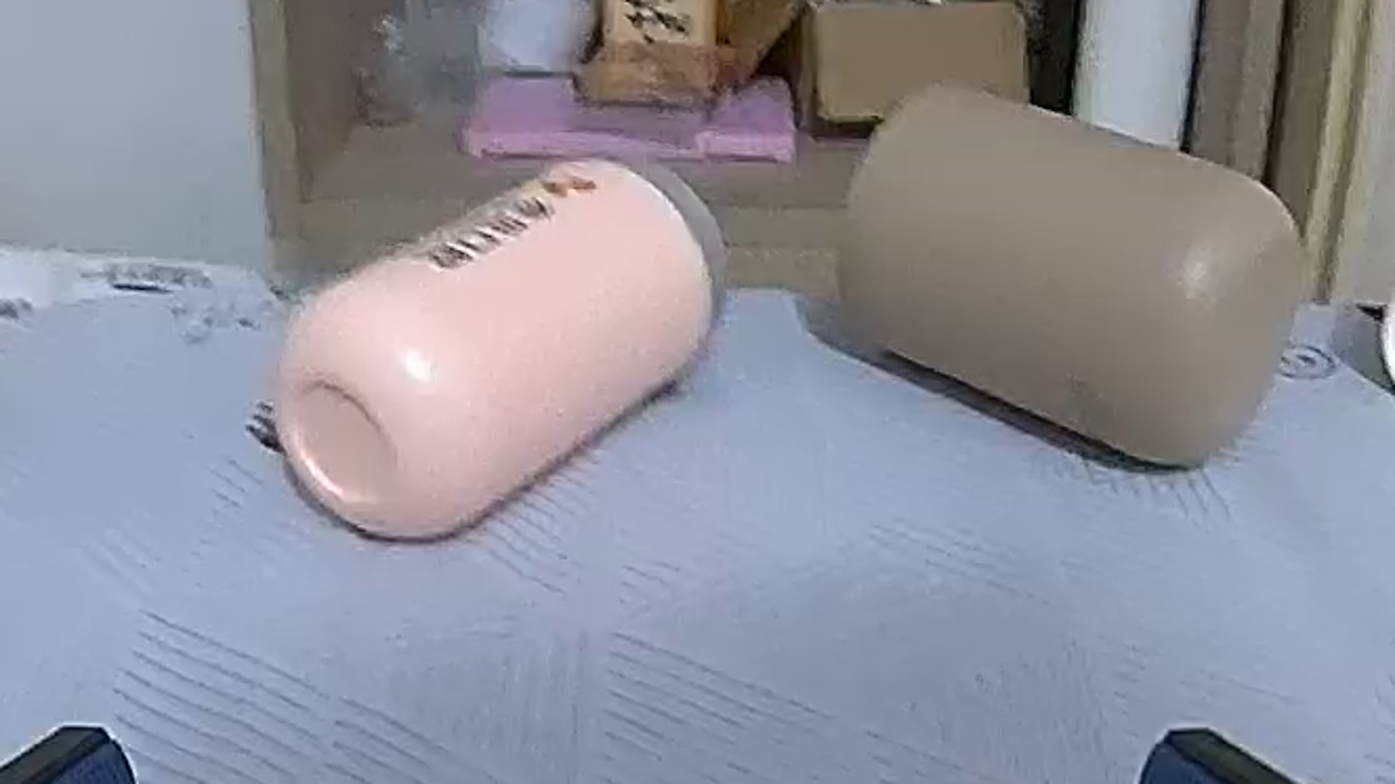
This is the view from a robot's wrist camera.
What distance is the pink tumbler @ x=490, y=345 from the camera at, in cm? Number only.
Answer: 34.1
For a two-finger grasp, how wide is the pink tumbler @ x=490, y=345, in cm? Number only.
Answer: 5.8
